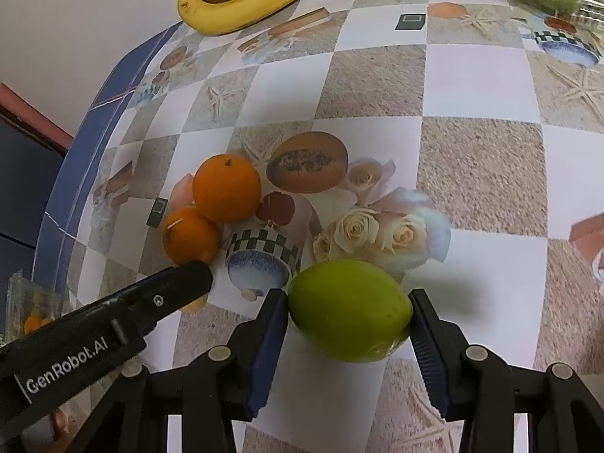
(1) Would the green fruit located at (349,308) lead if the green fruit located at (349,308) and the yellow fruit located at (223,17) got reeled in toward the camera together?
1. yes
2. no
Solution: 1
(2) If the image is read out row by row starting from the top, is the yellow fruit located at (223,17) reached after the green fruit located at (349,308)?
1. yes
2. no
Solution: 2
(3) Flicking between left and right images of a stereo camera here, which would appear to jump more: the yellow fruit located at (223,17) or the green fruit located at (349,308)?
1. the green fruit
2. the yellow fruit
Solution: 1
